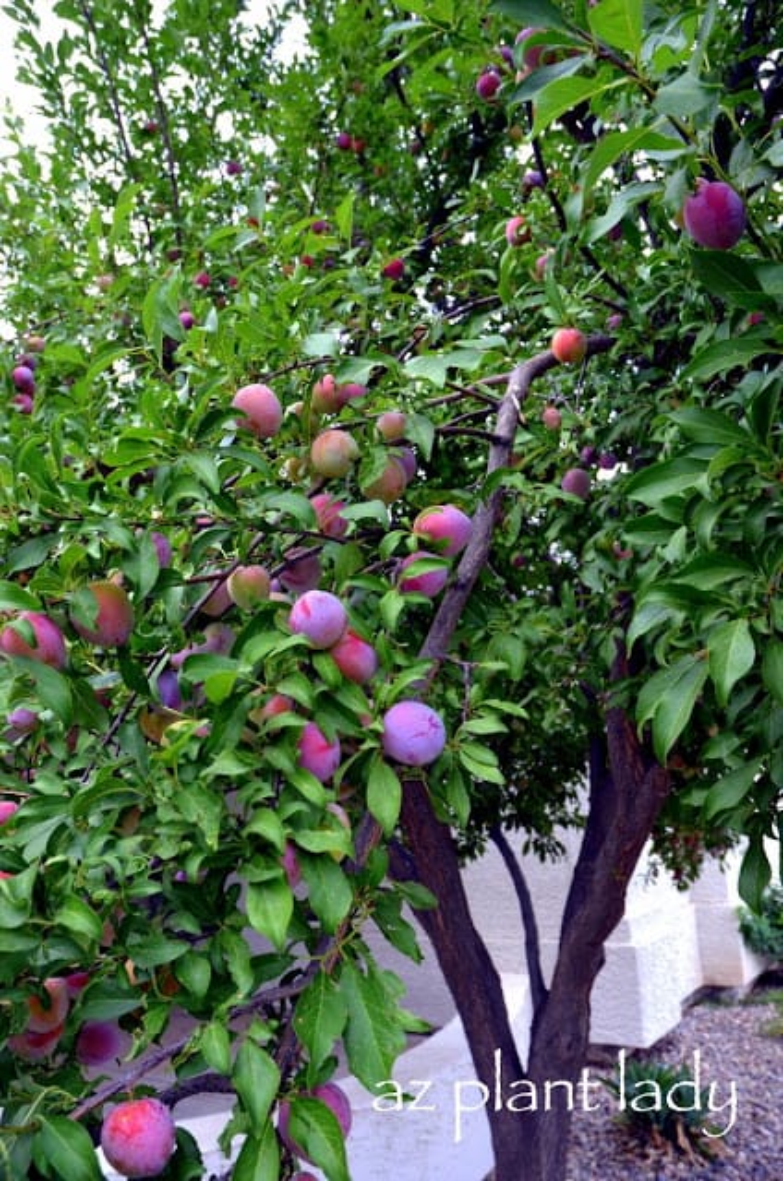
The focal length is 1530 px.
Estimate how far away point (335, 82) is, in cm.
211.1
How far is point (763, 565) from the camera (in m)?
1.021
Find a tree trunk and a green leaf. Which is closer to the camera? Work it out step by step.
Tree trunk: at (577, 956), depth ~ 193.0 cm
Green leaf: at (370, 1025), depth ~ 92.9 cm
Depths: 92.9 < 193.0
Closer to the camera: green leaf
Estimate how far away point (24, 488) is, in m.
0.997
